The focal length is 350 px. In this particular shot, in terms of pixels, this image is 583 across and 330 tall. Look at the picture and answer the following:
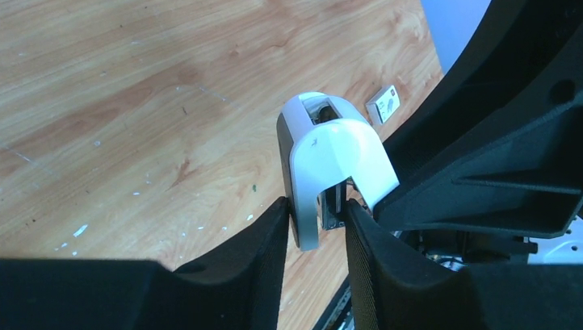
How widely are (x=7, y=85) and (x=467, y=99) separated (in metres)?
0.237

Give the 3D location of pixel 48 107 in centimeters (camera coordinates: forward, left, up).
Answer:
(21.2, 14.1, 3.3)

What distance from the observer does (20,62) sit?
0.204 meters

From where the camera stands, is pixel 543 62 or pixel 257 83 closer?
pixel 543 62

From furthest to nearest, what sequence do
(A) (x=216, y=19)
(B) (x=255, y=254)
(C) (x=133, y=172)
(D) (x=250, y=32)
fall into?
(D) (x=250, y=32) → (A) (x=216, y=19) → (C) (x=133, y=172) → (B) (x=255, y=254)

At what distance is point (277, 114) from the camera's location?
33.3 centimetres

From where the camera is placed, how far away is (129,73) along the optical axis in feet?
0.797

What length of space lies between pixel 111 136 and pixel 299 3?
235 mm

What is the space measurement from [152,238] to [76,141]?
0.079 meters

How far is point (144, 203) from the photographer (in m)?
0.246

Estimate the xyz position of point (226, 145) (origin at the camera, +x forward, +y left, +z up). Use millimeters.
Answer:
(293, 53, 16)

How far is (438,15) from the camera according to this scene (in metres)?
0.594

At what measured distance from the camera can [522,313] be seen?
3.0 cm

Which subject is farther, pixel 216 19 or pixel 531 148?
pixel 216 19

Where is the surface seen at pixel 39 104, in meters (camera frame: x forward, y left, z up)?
(0.209, 0.144, 0.035)

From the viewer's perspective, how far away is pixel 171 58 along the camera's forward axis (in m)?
0.264

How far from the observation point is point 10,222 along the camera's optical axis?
198 mm

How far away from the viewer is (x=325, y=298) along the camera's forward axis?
363mm

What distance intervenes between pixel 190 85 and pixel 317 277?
0.221 metres

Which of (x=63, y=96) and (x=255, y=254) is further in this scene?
(x=63, y=96)

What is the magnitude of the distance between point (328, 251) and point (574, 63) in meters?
0.297

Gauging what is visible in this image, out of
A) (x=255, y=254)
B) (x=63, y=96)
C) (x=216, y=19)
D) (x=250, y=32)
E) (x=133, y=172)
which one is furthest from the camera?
(x=250, y=32)

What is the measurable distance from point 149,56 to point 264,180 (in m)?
0.135
